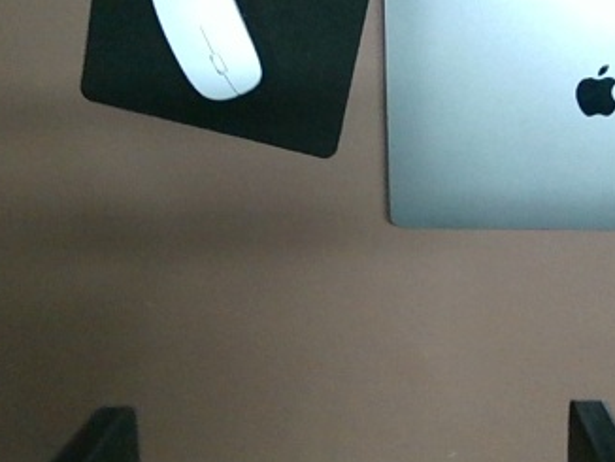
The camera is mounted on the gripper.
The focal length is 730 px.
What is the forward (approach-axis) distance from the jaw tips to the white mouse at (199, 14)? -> About 37.3 centimetres.
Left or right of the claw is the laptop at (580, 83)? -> Right.
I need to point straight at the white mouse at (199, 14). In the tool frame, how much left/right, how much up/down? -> Left by 13.8 centimetres, up by 12.3 centimetres.
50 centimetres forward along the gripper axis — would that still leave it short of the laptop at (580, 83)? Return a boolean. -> False
